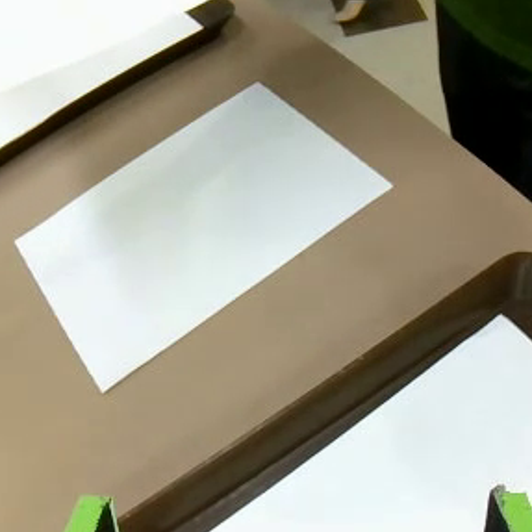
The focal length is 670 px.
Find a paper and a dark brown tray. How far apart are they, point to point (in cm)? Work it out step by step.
Paper: at (186, 228), depth ~ 57.8 cm
Dark brown tray: at (523, 286), depth ~ 46.9 cm
Gap across the image ~ 26.8 cm
Depth gap = 57.8 - 46.9 = 10.9 cm
Total distance = sqrt(gap across the image**2 + depth gap**2) = sqrt(26.8**2 + 10.9**2) = 28.9 cm
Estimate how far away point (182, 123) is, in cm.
65.7
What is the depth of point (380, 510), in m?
0.41
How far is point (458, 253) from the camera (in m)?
0.51
